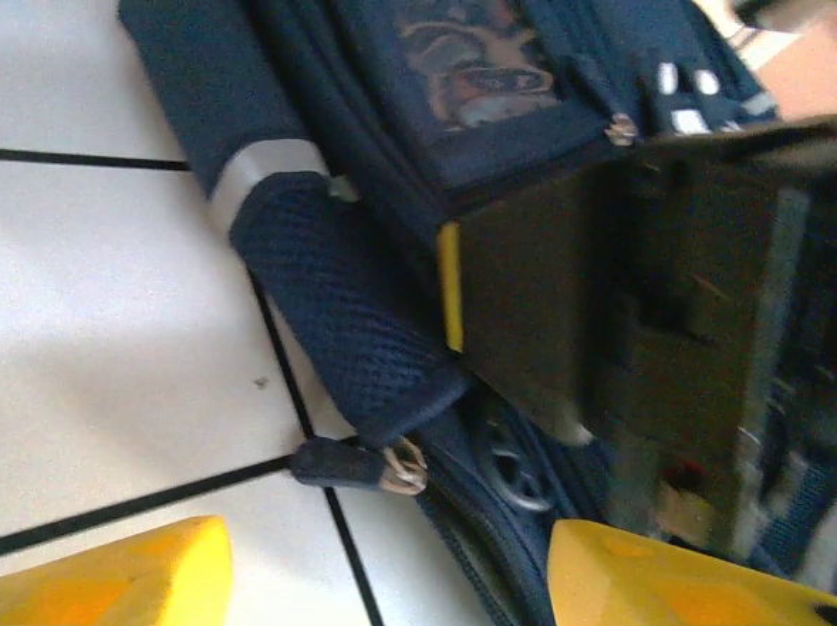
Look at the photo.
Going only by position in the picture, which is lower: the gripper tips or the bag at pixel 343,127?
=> the gripper tips
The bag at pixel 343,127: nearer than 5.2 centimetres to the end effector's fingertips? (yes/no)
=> no
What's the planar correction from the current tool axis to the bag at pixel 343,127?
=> 1.3 centimetres to the left; 5.6 centimetres up
